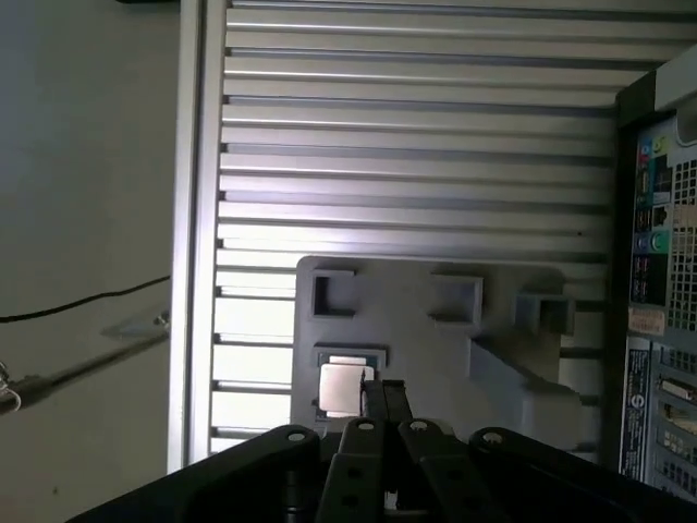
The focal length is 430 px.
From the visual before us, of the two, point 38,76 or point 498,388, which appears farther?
point 38,76

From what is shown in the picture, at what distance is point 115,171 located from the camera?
1200mm

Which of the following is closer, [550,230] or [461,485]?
[461,485]

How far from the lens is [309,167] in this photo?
355 mm

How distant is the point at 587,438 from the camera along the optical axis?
354mm

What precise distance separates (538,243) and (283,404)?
25.0cm

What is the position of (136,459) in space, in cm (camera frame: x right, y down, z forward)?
(-60.9, 55.1, 122.0)

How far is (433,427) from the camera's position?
112 millimetres

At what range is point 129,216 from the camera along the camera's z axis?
1201mm

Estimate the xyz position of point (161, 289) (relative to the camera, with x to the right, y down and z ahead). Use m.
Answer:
(-0.527, 0.063, 1.204)

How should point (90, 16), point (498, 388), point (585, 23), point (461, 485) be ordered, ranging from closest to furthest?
point (461, 485) < point (498, 388) < point (585, 23) < point (90, 16)

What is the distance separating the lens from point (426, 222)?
35.4 cm

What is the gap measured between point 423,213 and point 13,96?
1.39 metres

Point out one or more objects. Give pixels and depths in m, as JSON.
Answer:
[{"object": "plate", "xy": [436, 349], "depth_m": 0.349}]

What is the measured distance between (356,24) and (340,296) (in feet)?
0.73

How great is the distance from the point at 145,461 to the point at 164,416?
14.4 centimetres

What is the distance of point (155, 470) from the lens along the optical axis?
122.0 centimetres

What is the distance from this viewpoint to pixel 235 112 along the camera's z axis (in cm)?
35.5
